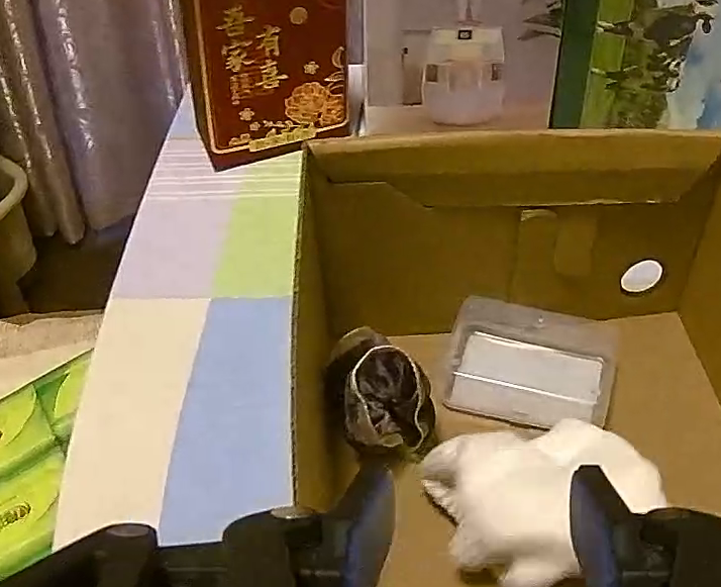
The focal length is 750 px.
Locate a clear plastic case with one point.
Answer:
(531,365)

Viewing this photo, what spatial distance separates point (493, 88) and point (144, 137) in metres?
1.257

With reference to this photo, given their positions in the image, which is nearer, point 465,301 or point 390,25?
point 465,301

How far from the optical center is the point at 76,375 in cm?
64.6

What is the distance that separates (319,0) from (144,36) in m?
1.113

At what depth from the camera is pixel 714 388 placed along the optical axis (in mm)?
376

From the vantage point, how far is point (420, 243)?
37.1 centimetres

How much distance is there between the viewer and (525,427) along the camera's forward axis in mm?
370

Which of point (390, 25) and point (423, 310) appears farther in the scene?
point (390, 25)

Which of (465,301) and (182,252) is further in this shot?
(182,252)

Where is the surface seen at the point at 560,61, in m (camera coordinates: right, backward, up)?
(0.137, -0.497, 0.164)

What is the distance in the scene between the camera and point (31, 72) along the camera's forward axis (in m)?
1.408

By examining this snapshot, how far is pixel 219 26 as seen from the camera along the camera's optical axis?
467 millimetres

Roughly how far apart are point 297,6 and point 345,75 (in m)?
0.070

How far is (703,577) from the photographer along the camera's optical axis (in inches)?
3.04

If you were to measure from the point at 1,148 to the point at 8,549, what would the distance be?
122.4 cm

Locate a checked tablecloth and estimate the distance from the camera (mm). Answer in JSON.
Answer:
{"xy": [183, 304], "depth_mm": 448}

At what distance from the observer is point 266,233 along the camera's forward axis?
48.8 cm

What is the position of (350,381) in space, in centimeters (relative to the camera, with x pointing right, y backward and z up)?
(-0.5, -33.1, -3.8)

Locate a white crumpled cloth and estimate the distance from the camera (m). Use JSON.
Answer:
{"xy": [541, 501], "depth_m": 0.283}
